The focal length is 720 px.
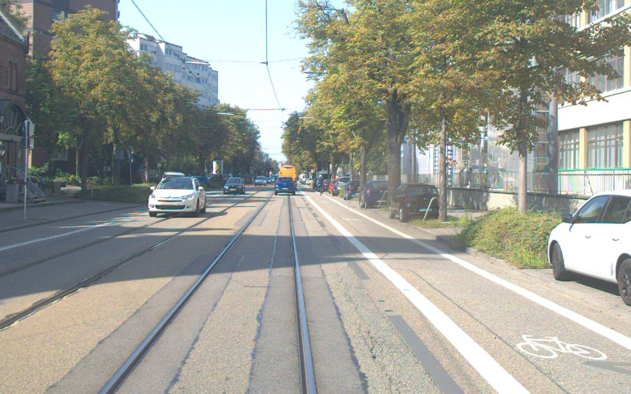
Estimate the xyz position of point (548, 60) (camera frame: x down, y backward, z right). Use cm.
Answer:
(-264, -1462, 475)

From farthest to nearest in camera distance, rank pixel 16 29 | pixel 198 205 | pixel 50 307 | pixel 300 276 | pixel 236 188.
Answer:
pixel 236 188
pixel 16 29
pixel 198 205
pixel 300 276
pixel 50 307

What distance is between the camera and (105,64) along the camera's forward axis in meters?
40.8

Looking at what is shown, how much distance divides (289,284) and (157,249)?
5.76 metres

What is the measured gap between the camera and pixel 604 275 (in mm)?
10374

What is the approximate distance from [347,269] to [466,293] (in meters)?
2.66

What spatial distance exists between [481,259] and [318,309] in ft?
24.2

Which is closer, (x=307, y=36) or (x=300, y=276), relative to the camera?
(x=300, y=276)

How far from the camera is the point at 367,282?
10564mm

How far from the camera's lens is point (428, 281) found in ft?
36.7

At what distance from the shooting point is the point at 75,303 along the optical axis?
28.6ft

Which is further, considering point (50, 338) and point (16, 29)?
point (16, 29)

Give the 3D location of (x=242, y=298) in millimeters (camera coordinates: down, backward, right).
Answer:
(1247, -9381, -946)

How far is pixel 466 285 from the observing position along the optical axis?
10749 mm

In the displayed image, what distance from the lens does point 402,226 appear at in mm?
25144

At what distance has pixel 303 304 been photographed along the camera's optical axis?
9018 mm

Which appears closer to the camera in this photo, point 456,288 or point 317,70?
point 456,288

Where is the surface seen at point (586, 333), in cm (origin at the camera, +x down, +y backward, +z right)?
(137, -762, 284)

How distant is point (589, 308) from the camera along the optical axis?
935cm

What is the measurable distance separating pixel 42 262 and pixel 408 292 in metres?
6.72

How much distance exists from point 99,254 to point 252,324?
762 centimetres

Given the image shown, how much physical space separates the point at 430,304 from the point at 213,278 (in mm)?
3588

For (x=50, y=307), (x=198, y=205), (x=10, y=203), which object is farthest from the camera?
(x=10, y=203)
